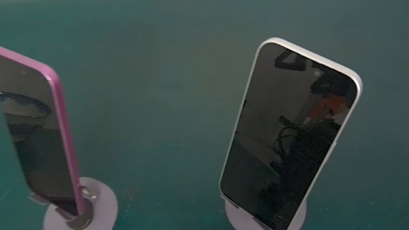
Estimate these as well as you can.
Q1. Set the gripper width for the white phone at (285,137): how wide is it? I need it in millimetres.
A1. roughly 68 mm

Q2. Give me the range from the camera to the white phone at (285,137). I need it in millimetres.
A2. Somewhere near 249 mm.

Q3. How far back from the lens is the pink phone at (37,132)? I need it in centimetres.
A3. About 26.6 cm.

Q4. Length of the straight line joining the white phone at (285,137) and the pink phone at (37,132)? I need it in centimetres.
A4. Estimated: 18.8 cm.

